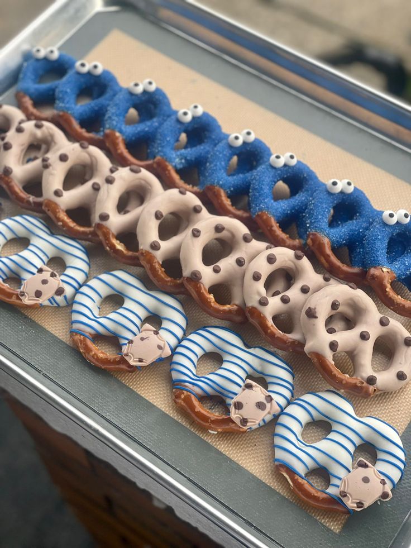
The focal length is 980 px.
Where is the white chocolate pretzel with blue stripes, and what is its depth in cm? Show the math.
Location: (338, 453)
Endpoints: (278, 419), (393, 487)
Size in the image = sqrt((393 - 278)^2 + (487 - 419)^2) = 134 px
True size: about 7.0 cm
Depth = focal length * true size / size in the image = 980 * 7.0 / 134 = 51.2 cm
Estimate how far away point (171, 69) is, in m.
0.663
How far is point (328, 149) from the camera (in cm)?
62.4
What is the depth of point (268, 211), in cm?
56.3
